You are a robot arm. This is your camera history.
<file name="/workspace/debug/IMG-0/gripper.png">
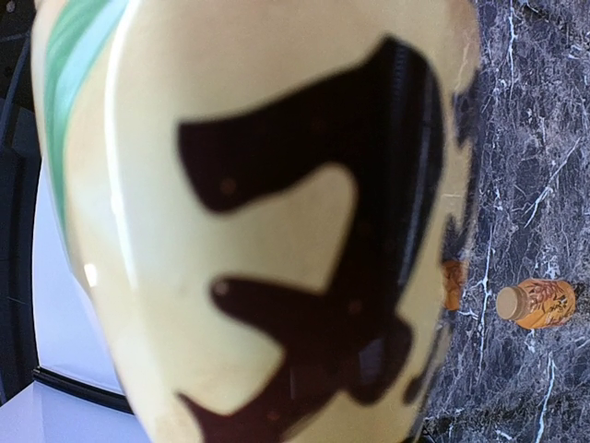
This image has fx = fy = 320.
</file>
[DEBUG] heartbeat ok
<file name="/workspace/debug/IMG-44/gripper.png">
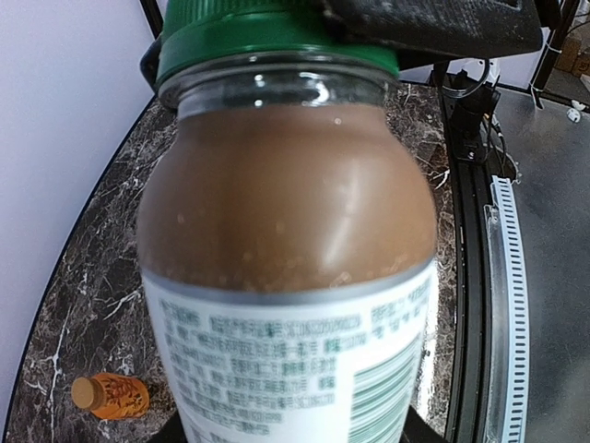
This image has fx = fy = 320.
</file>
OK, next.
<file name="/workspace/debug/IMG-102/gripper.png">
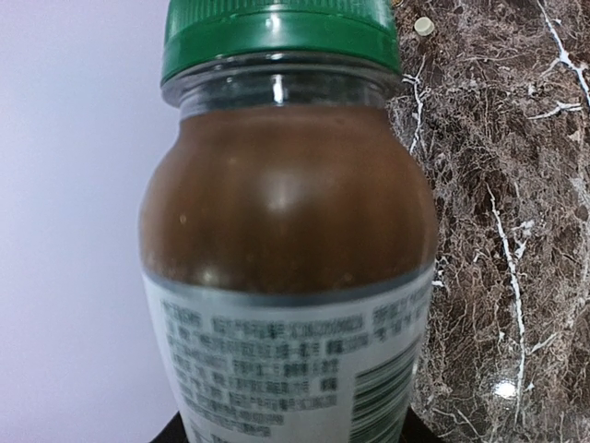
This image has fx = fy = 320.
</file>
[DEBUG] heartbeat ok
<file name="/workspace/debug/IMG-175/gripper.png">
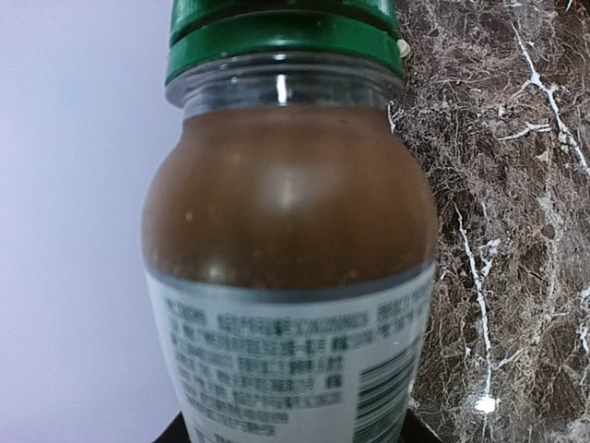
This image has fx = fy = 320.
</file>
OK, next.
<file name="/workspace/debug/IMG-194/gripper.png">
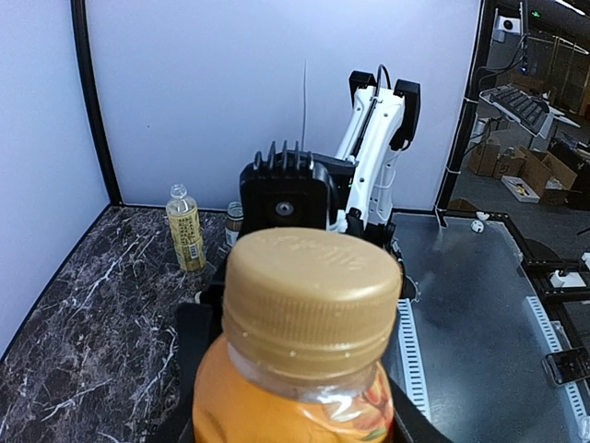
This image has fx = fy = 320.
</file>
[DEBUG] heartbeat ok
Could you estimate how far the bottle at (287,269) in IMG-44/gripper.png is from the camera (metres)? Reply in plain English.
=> The z-distance from the camera to the bottle at (287,269) in IMG-44/gripper.png is 0.043 metres.
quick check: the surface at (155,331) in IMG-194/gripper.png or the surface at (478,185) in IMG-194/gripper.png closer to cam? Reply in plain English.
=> Checking the surface at (155,331) in IMG-194/gripper.png against the surface at (478,185) in IMG-194/gripper.png, the one with less depth is the surface at (155,331) in IMG-194/gripper.png.
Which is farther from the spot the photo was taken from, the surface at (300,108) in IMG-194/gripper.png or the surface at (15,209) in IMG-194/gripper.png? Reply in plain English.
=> Given the surface at (300,108) in IMG-194/gripper.png and the surface at (15,209) in IMG-194/gripper.png, the farther one from the lens is the surface at (300,108) in IMG-194/gripper.png.
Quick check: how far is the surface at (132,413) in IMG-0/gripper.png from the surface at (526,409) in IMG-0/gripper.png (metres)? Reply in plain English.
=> The actual distance between the surface at (132,413) in IMG-0/gripper.png and the surface at (526,409) in IMG-0/gripper.png is close to 0.748 metres.
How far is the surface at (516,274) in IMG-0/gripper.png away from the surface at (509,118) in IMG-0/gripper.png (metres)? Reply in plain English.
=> The surface at (509,118) in IMG-0/gripper.png lies at a distance from the surface at (516,274) in IMG-0/gripper.png of about 0.279 metres.
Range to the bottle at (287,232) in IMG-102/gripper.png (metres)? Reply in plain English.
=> From the look of it, the bottle at (287,232) in IMG-102/gripper.png is 0.043 metres from the camera.
